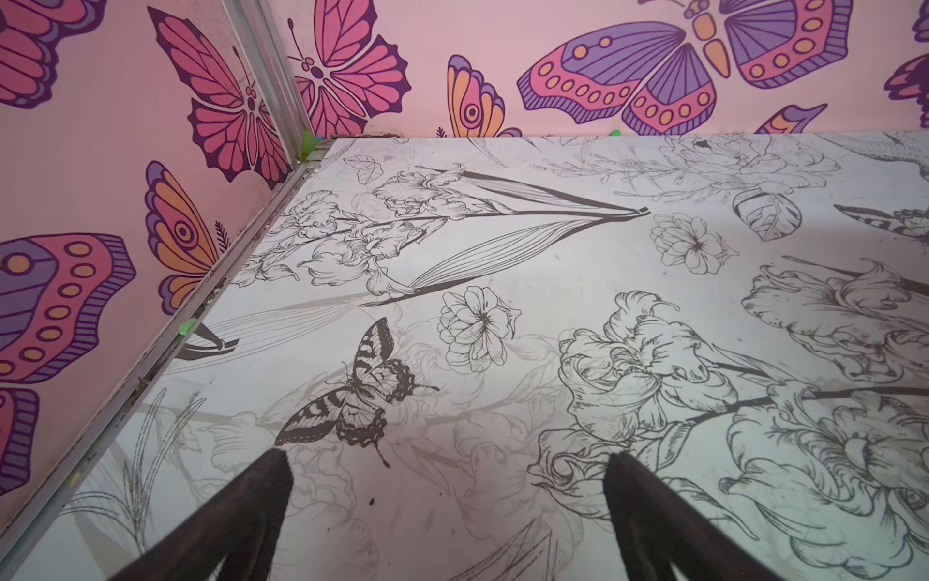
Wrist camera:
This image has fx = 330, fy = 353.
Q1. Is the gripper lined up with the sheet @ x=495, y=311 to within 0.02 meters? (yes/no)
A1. no

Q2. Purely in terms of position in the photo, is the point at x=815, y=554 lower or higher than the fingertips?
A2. lower

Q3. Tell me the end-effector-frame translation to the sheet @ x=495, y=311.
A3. right 0.031 meters, then down 0.027 meters, then forward 0.127 meters

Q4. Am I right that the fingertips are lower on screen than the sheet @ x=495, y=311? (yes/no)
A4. yes

